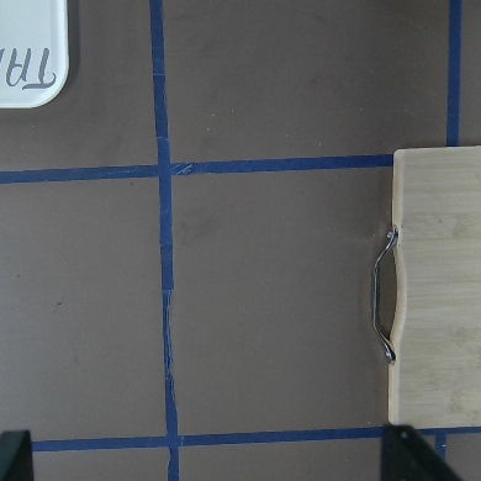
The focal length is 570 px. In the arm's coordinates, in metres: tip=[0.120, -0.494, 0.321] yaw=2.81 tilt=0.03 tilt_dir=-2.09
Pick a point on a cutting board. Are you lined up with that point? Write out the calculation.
Cutting board: pixel (471, 336)
Spot straight below the gripper: (174, 270)
Gap right in the picture ≈ 0.246 m
Gap up in the picture ≈ -0.060 m
Picture right, in the arm's axes = (cos(yaw), sin(yaw)) = (cos(2.81), sin(2.81)) = (-0.946, 0.326)
Picture up, in the arm's axes = (-sin(yaw), cos(yaw)) = (-0.326, -0.946)
Move = gap right × picture right + gap up × picture up = 0.246 × (-0.946, 0.326) + (-0.060) × (-0.326, -0.946) = (-0.213, 0.137) m
Goal = tip + move = (0.120, -0.494) + (-0.213, 0.137) = (-0.093, -0.357) m
Length of the move = √((-0.213)² + 0.137²) = 0.253 m
Lined up (within 0.02 m)? 0.253 ≥ 0.02, so no
